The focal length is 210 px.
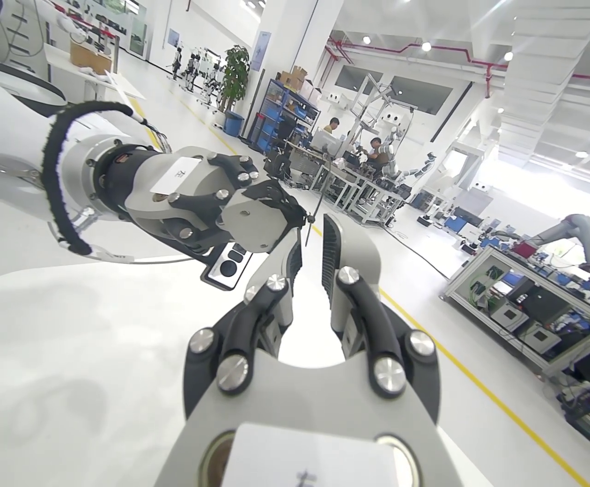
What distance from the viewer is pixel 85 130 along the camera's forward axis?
15.9 cm

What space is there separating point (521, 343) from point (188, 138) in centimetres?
514.0

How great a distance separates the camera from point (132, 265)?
42.7 centimetres

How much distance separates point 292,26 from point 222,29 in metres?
2.70

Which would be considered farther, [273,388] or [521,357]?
[521,357]

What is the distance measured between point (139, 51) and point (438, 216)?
29.708 feet

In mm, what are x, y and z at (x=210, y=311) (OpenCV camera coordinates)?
(-213, 174, 426)

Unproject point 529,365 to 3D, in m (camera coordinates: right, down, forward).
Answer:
(2.444, 1.544, 2.307)

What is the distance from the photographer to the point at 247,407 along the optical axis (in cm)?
5.1

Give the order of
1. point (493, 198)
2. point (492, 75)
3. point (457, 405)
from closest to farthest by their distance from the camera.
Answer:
point (457, 405) → point (492, 75) → point (493, 198)

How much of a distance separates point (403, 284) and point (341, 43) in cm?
735.6

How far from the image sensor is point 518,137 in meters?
4.72

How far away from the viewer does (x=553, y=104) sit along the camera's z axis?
142.65 inches

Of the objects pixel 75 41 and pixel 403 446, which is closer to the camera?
pixel 403 446

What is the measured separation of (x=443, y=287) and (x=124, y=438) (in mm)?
3764

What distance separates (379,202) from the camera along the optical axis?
4019 mm

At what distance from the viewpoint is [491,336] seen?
8.161 ft

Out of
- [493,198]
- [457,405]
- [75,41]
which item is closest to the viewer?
[457,405]

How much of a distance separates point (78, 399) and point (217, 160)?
1.158 ft

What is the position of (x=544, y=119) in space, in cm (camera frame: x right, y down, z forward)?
(453.8, -211.7, 401.9)

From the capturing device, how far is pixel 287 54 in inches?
164.08

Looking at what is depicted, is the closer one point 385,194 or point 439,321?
point 439,321

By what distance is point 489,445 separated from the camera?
122.6 cm
